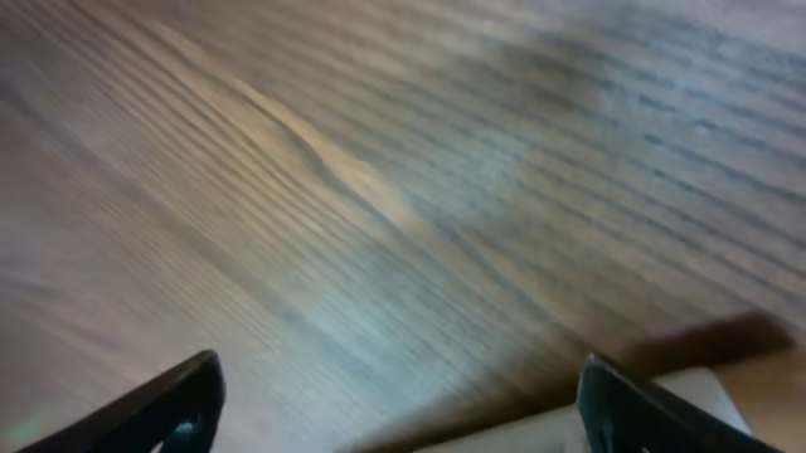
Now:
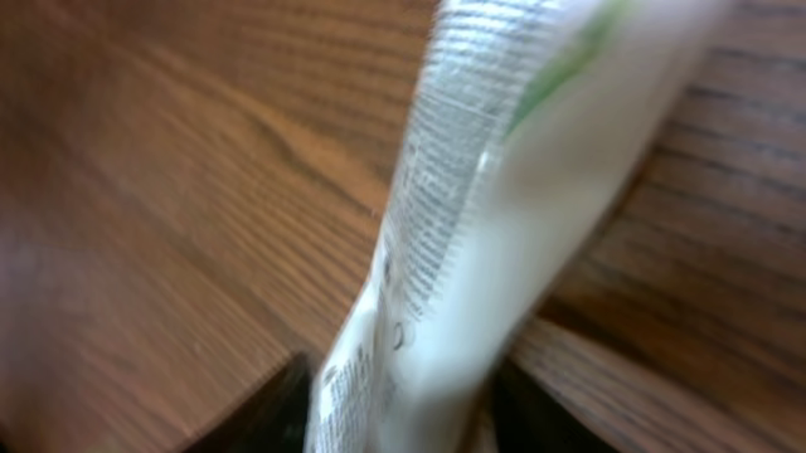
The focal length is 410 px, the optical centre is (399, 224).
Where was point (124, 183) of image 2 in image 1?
[115, 162]
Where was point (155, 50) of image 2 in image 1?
[166, 33]
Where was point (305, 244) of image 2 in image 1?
[330, 252]
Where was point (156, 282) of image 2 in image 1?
[152, 265]
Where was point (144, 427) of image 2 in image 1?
hidden
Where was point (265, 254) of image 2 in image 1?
[285, 255]
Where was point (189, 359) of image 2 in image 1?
[188, 340]
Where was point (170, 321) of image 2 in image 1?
[167, 304]
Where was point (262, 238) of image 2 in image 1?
[284, 240]
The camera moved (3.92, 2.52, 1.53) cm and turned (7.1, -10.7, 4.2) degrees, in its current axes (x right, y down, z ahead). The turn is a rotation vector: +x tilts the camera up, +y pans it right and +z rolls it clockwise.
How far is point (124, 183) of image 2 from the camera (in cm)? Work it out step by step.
Match in image 1: (115, 162)
Lens distortion: small
Without the rotation = (115, 162) rotated by (-7.1, 10.7, -4.2) degrees = (216, 233)
Shift in x = 216 - 124 = 92 px
Pixels from centre = 216 - 399 = -183 px
Depth = (focal length * move right - pixels from centre * move ahead) / shift = (410 * 3.92 - (-183) * 1.53) / 92 = (1607.2 - (-279.99)) / 92 = 1887.19 / 92 = 20.5 cm
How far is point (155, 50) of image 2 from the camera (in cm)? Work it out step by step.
Match in image 1: (166, 33)
Lens distortion: small
Without the rotation = (166, 33) rotated by (-7.1, 10.7, -4.2) degrees = (256, 117)
Shift in x = 256 - 155 = 101 px
Pixels from centre = 256 - 399 = -143 px
Depth = (focal length * move right - pixels from centre * move ahead) / shift = (410 * 3.92 - (-143) * 1.53) / 101 = (1607.2 - (-218.79)) / 101 = 1825.99 / 101 = 18.1 cm
